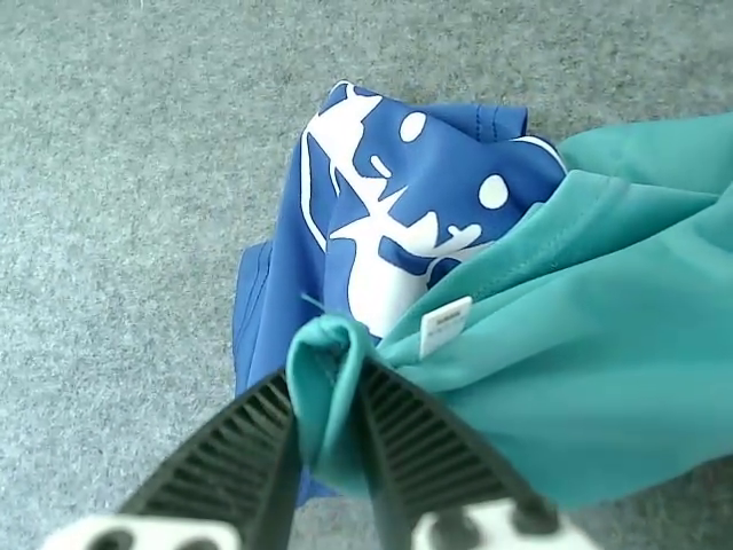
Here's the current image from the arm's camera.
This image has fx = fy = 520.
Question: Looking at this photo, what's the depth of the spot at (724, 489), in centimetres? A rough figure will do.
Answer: 19 cm

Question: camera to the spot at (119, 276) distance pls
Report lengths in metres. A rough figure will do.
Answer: 0.29 m

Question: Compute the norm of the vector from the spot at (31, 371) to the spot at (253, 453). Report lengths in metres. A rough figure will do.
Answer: 0.26 m

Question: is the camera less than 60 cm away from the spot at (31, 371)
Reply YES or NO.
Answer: YES

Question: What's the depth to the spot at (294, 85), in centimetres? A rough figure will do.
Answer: 30 cm

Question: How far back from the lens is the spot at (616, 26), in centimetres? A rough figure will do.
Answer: 25 cm

